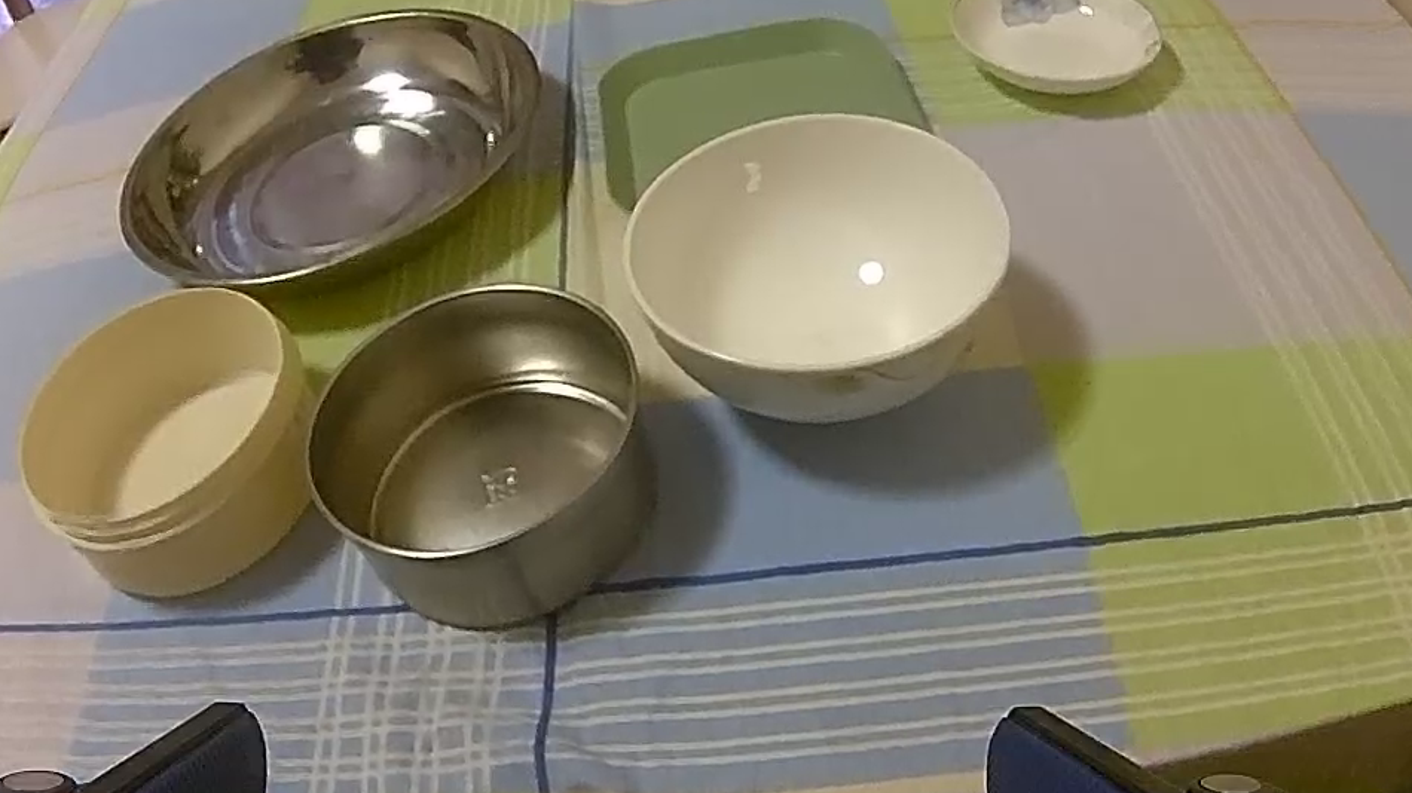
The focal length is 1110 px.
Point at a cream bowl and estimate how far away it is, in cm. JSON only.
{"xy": [164, 437], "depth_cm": 43.1}
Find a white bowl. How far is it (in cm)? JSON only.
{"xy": [818, 263], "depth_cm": 37.6}
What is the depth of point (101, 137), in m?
0.603
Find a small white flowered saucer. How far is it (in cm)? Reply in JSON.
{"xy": [1057, 30], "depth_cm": 47.2}
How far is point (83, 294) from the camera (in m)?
0.507
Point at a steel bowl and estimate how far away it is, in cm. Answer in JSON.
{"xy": [476, 452], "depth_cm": 39.1}
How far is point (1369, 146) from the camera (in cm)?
40.7
